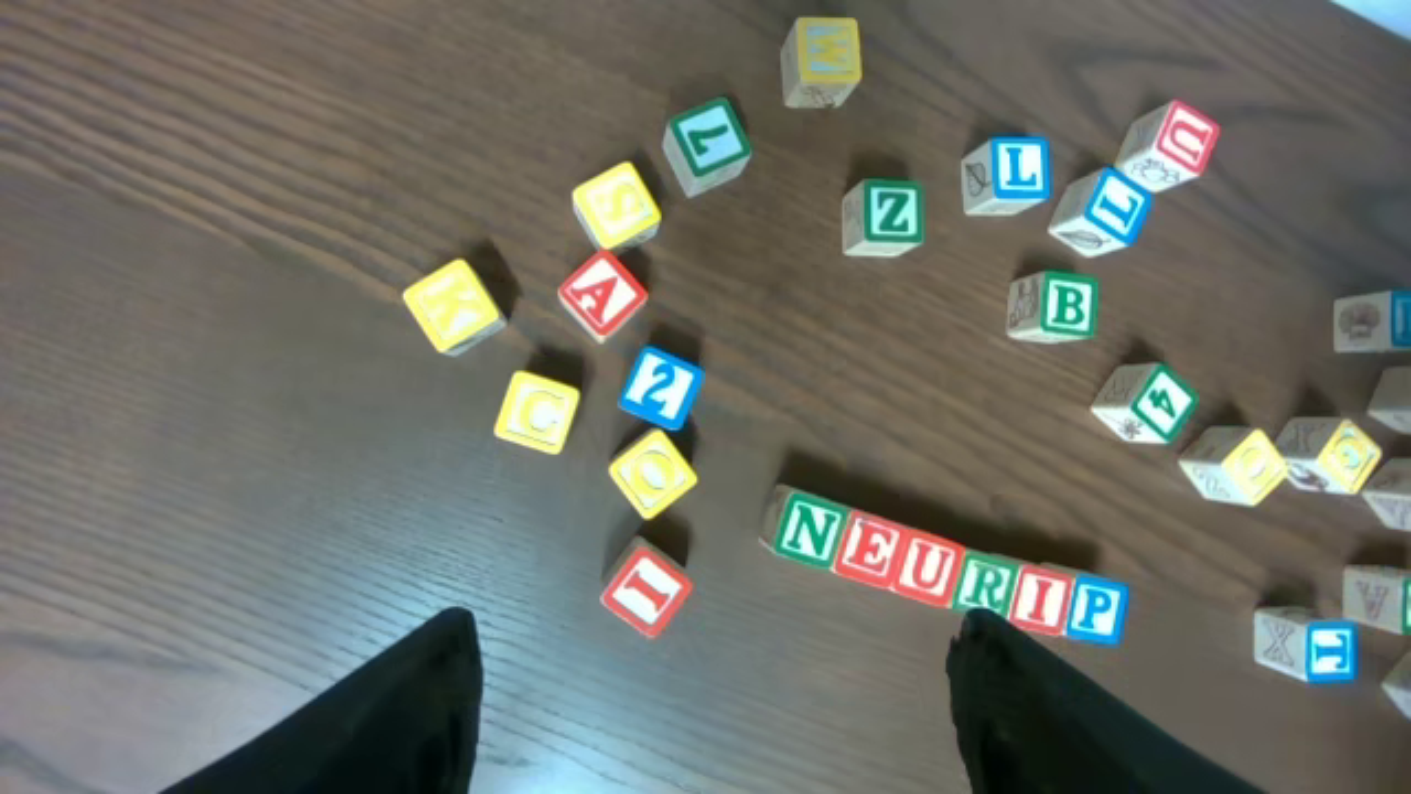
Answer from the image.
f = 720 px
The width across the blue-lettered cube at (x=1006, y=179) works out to four centimetres.
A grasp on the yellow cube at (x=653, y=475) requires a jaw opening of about three centimetres.
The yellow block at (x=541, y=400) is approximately three centimetres in width.
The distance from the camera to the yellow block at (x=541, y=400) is thirty-one centimetres.
